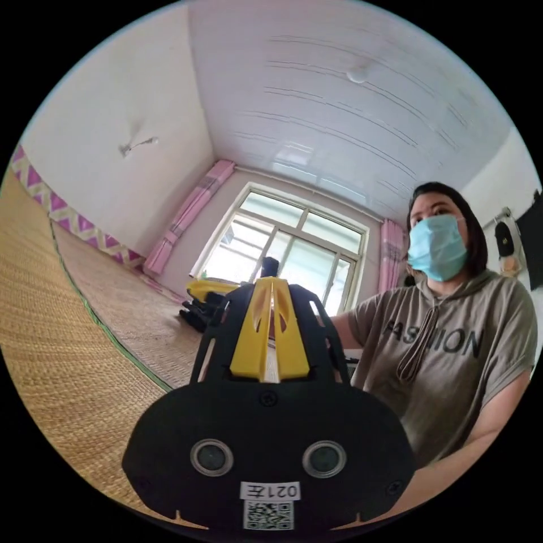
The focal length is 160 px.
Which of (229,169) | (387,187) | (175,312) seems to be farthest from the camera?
(229,169)

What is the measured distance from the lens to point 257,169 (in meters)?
2.327

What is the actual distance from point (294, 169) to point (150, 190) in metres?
2.021

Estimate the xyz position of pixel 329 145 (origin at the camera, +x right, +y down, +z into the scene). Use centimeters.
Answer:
(70.2, -162.2, 151.6)

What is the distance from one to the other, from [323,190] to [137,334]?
2.702 m

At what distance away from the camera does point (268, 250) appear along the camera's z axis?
2.185m

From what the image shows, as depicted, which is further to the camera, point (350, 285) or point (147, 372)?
point (350, 285)

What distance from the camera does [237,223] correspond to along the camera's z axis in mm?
2307

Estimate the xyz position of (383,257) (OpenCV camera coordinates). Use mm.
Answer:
(1581, -264, 1950)

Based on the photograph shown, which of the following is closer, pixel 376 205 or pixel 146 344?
pixel 146 344

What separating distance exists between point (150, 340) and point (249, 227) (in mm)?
2144

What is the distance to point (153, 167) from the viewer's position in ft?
4.376

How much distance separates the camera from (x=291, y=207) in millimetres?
2429

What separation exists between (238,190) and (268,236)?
2.927 ft

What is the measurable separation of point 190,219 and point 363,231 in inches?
104.48

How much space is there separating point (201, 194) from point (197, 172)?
1.560ft

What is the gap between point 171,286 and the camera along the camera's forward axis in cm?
182.9

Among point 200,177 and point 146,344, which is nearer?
point 146,344

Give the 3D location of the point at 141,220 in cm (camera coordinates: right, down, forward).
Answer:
(-167.3, -70.3, 154.7)

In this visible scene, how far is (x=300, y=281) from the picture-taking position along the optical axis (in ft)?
7.005

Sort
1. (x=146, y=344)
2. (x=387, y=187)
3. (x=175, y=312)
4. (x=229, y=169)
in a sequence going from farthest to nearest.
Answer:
(x=229, y=169) > (x=387, y=187) > (x=175, y=312) > (x=146, y=344)

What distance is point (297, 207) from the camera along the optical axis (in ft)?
7.962

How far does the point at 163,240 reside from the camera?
1800 millimetres
